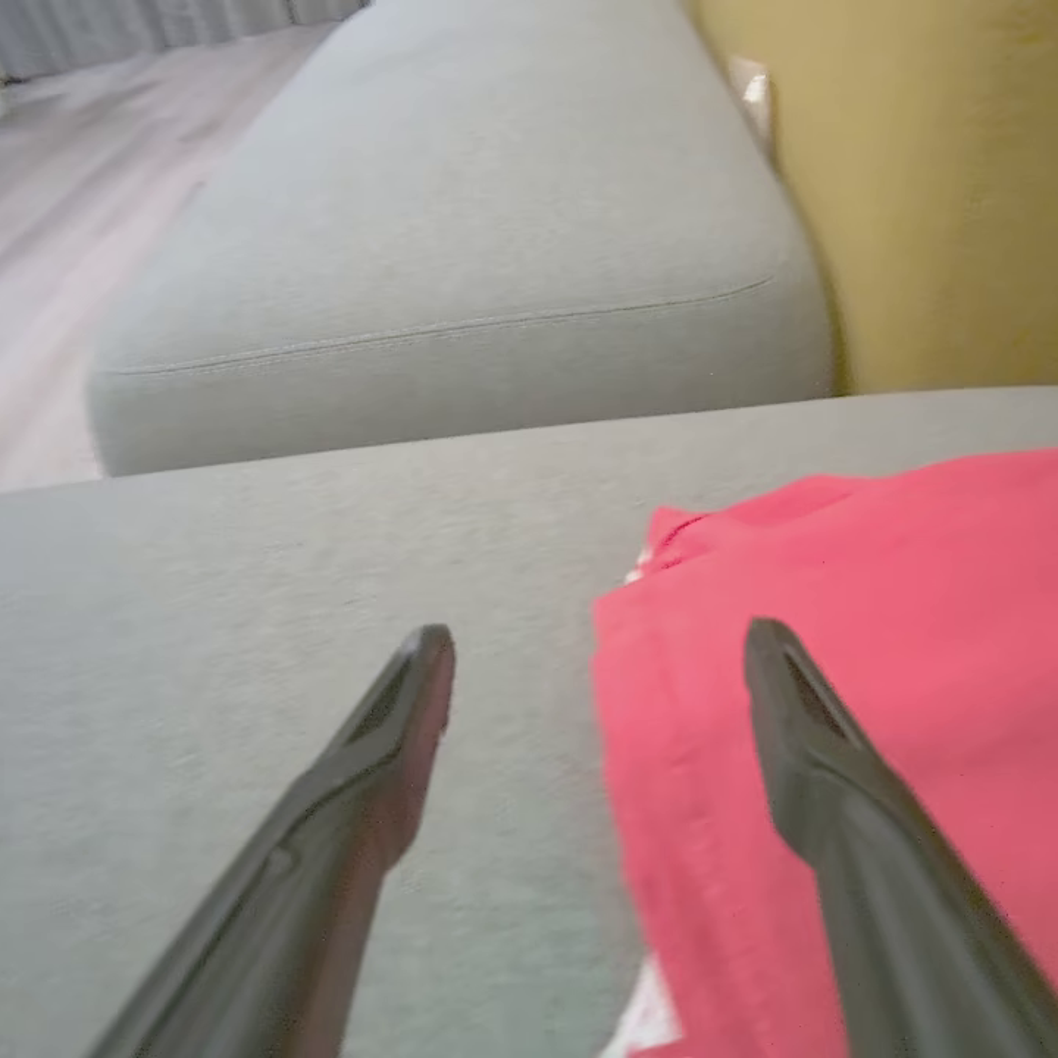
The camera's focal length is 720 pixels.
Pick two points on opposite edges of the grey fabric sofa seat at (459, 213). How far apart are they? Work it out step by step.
Real size ≈ 49.0 cm
Opposite edges: (162, 247), (774, 179)
Size in the image = √((774 - 162)² + (247 - 179)²) = 616 px
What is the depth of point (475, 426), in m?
0.500
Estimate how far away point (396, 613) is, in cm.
25.4
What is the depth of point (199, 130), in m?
2.099
